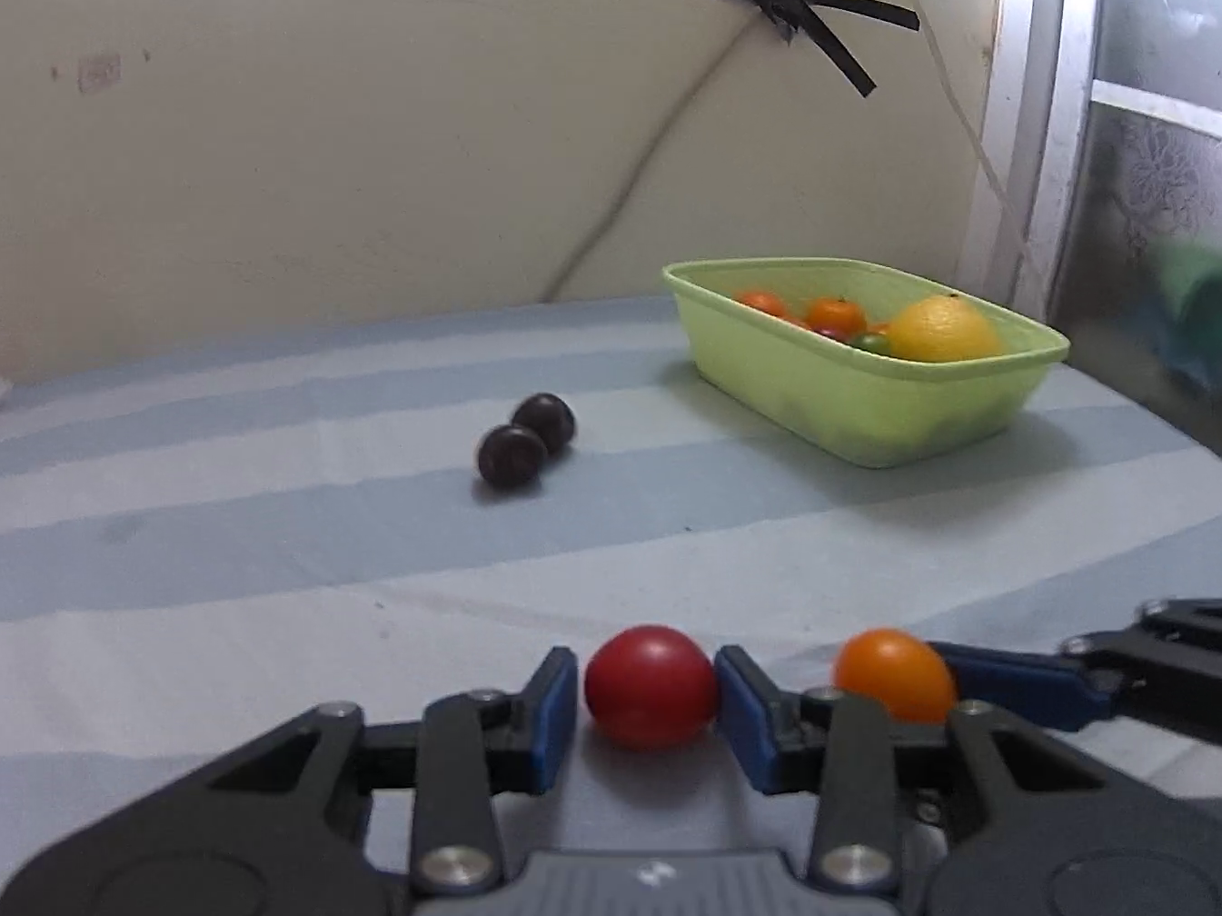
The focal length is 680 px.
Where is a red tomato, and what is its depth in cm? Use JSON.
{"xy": [651, 686], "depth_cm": 13.9}
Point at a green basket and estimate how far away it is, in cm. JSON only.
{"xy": [865, 418], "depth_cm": 26.0}
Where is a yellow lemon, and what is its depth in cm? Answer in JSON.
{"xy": [942, 332], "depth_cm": 28.6}
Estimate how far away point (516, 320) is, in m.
0.443
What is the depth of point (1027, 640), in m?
0.196
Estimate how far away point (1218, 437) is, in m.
0.440
